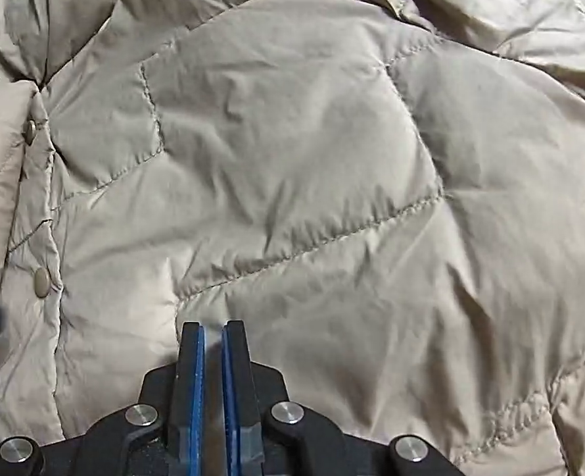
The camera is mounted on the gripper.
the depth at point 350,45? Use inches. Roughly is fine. 5 in
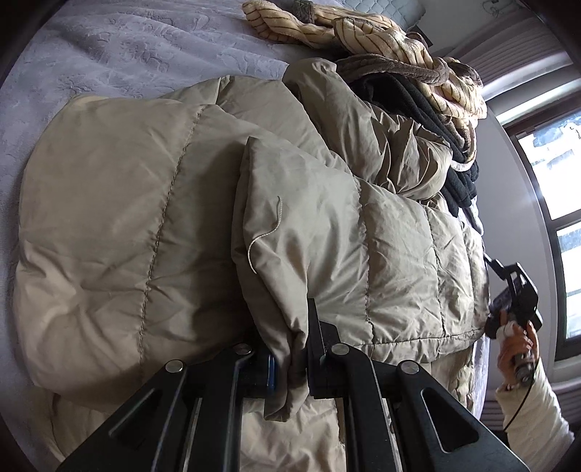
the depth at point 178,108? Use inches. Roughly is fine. 4 in
